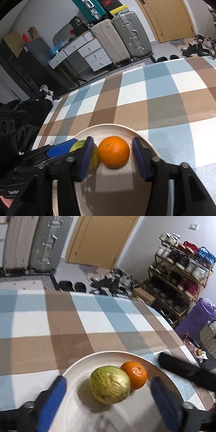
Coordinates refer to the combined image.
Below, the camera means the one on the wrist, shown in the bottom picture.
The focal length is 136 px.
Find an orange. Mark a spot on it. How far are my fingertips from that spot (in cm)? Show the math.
Where the fingertips would meet: pixel (108, 377), depth ≈ 13.1 cm
Orange: pixel (134, 377), depth ≈ 18.7 cm
Ahead = object depth - fingertip depth = 18.7 - 13.1 = 5.6 cm
Right of the fingertips ≈ 3.7 cm
Down from the fingertips ≈ 1.6 cm
Total distance = √(ahead² + right² + down²) = √(5.6² + 3.7² + 1.6²) = 6.9 cm
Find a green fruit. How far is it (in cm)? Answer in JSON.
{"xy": [109, 387], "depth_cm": 14.6}
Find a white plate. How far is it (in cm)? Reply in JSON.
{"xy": [77, 367], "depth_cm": 17.3}
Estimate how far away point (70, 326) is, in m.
0.262
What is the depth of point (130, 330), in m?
0.332
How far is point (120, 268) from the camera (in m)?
2.702
